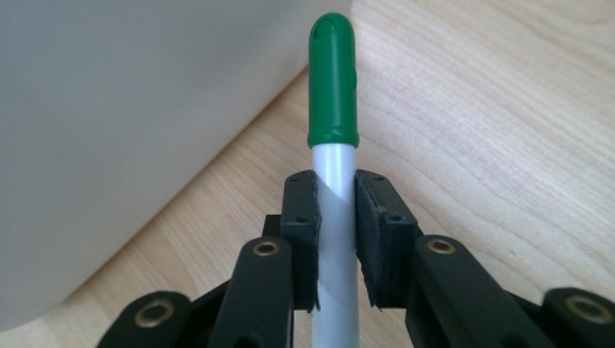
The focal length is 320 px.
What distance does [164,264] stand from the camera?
0.505 feet

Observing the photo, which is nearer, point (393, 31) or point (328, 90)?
point (328, 90)

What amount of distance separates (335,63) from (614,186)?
134 mm

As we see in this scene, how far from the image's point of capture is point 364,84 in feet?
0.52

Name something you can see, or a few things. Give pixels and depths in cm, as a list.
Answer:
- green-capped marker [334, 80]: 10.0 cm

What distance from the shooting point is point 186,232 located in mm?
156

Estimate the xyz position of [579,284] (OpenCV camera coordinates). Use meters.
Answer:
(0.112, 0.046, 0.129)

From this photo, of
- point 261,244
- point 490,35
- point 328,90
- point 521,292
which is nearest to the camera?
point 261,244

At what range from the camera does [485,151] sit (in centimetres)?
14.5

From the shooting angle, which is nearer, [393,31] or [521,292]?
[521,292]

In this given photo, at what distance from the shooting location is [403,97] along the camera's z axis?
0.511 feet

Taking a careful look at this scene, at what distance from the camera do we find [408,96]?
0.16 metres

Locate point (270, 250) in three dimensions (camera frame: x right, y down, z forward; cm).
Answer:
(-0.8, 1.7, 7.2)

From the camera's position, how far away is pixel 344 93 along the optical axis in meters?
0.10

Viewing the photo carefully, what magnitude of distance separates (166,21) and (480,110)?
13.8 cm

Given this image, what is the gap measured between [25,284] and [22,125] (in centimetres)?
7.9

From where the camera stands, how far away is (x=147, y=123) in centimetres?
10.0

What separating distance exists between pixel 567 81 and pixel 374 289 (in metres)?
0.15
